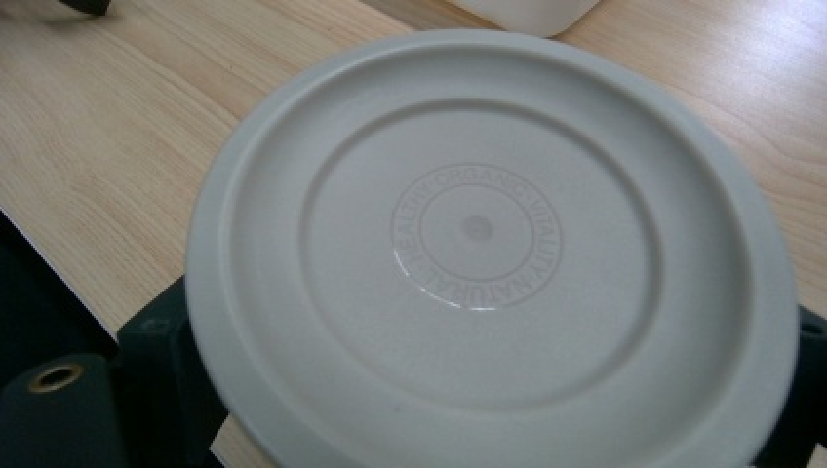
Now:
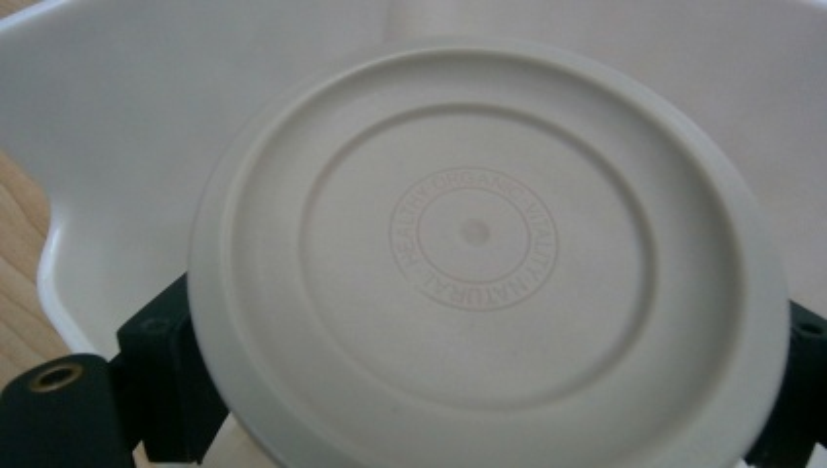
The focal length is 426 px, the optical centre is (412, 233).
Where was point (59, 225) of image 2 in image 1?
out of view
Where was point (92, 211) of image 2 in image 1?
out of view
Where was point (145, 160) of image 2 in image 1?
out of view
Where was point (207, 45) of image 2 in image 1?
out of view
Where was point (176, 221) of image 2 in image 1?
out of view
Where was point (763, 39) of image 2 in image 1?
out of view
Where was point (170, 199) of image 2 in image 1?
out of view
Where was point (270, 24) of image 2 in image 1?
out of view
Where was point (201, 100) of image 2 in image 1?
out of view
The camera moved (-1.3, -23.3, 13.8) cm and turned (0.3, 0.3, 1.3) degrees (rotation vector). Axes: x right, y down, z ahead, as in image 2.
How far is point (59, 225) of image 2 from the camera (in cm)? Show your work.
Match in image 1: out of view, so can't triangulate
Depth: about 10.0 cm
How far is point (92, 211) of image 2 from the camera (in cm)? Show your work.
Match in image 1: out of view, so can't triangulate
Depth: about 10.7 cm
